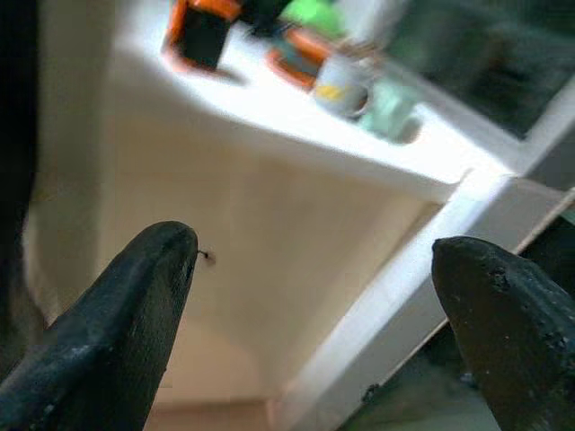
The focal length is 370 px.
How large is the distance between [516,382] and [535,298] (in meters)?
0.017

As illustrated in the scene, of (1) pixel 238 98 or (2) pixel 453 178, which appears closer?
(1) pixel 238 98

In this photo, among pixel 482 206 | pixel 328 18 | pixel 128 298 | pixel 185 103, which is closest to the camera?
pixel 128 298

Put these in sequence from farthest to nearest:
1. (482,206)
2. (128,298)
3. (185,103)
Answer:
(482,206) > (185,103) > (128,298)

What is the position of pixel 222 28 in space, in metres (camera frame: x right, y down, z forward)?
(-0.079, -0.226, 0.446)

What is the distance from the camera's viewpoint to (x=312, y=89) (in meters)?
0.612

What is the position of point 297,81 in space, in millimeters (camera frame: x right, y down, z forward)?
(20, -227, 632)

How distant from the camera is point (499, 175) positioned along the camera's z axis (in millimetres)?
520

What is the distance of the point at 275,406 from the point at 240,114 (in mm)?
814

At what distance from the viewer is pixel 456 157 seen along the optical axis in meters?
0.591

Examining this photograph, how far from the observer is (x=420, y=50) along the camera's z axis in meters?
0.835

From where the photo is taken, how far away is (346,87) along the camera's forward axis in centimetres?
57.0

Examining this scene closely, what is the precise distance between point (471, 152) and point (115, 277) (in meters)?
0.626

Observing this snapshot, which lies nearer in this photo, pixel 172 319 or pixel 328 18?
pixel 172 319

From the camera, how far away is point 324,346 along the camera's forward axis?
818mm

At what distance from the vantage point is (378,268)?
0.671m

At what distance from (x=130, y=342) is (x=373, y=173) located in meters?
0.484

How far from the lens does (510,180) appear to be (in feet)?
1.667

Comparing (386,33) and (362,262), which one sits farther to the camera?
(386,33)

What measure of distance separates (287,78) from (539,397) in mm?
628

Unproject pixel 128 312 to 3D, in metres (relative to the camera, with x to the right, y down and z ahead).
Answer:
(-0.027, 0.017, 0.062)

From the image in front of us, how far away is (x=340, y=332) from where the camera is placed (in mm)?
779

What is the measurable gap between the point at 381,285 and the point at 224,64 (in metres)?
0.470
